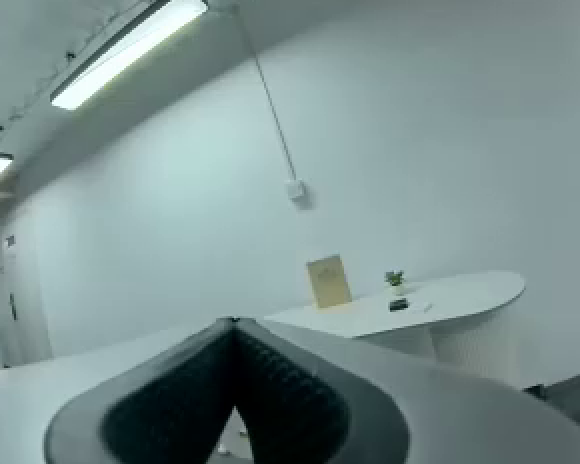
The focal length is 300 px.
Q1. What depth does the camera see the spot at x=421, y=299 at, in m?
A1. About 1.18 meters

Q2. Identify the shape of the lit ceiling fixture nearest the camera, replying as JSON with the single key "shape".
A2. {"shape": "long rectangle"}

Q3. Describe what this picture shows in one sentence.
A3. A gripper's dark fingers point toward a white table with a rounded end, which holds a tan rectangular item, a small potted plant and a small dark object, in a room with pale walls.

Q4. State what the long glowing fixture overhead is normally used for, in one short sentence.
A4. It is used to light up the room.

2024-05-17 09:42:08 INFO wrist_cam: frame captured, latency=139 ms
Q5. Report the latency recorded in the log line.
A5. 139 ms

